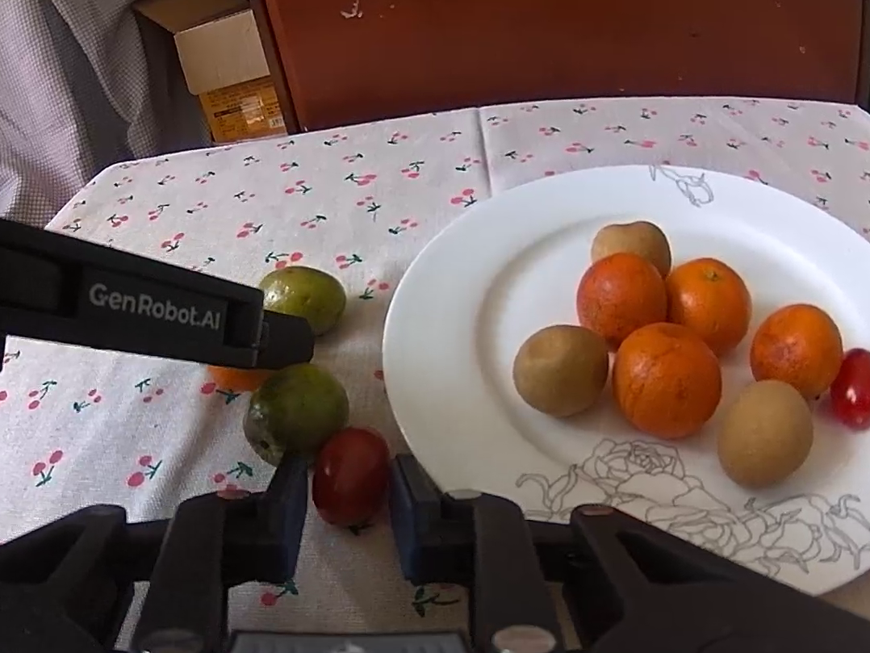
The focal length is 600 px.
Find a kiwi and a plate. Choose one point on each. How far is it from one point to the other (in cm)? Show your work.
Kiwi: at (562, 364), depth ≈ 15.6 cm
Plate: at (499, 274), depth ≈ 22.1 cm
Difference across the image ≈ 3.0 cm
Depth difference = 22.1 - 15.6 = 6.5 cm
Distance = √(difference across the image² + depth difference²) = √(3.0² + 6.5²) = 7.2 cm
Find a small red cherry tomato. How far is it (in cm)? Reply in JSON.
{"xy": [859, 387], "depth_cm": 12.8}
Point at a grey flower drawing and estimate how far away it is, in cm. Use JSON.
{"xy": [638, 477], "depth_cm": 14.7}
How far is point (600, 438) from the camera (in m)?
0.160
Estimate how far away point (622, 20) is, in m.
0.321
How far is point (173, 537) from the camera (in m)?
0.080
